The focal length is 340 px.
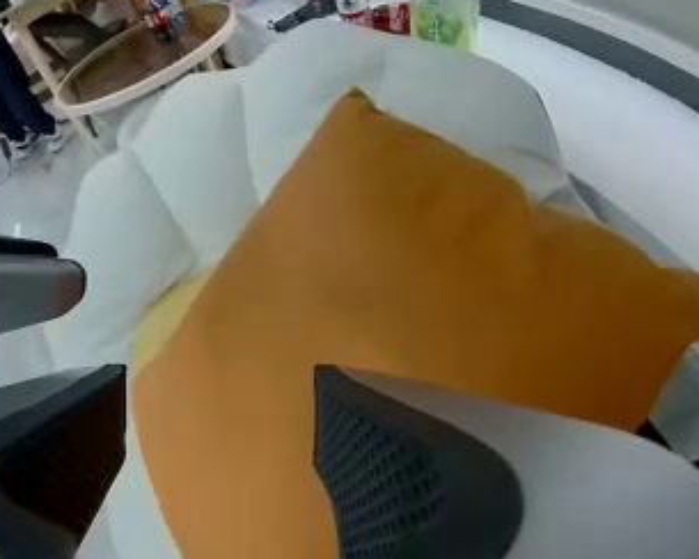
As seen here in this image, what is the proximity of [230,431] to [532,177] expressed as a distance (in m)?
0.362

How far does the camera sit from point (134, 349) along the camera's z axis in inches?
19.68

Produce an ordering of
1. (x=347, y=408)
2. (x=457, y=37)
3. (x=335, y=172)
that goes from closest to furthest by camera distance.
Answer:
(x=347, y=408) < (x=335, y=172) < (x=457, y=37)

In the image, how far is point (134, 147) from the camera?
50.7cm

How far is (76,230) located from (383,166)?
561 mm

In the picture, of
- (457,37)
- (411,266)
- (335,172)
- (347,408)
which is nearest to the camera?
(347,408)

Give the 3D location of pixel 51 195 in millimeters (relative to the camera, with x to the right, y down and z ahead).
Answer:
(-1248, -314, 1071)

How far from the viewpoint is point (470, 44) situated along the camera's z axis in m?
0.465

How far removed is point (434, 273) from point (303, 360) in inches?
4.42

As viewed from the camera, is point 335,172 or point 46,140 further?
point 46,140

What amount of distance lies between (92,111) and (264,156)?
0.504m

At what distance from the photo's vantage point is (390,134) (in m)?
0.310

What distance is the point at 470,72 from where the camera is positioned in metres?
0.352

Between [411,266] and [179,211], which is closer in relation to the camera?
[411,266]

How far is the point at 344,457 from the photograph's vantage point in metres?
0.093

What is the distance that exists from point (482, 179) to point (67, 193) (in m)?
1.500

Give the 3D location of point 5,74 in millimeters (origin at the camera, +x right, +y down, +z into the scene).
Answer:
(-1429, -850, 806)

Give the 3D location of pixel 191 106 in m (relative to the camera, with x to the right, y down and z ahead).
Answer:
(-0.247, -0.282, 0.473)

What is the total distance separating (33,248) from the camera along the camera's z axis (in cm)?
11.0

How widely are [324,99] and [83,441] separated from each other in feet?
1.480

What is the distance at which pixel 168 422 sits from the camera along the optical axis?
0.331 m

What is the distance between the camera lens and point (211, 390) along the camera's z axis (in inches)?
11.93

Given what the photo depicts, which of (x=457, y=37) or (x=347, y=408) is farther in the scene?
(x=457, y=37)
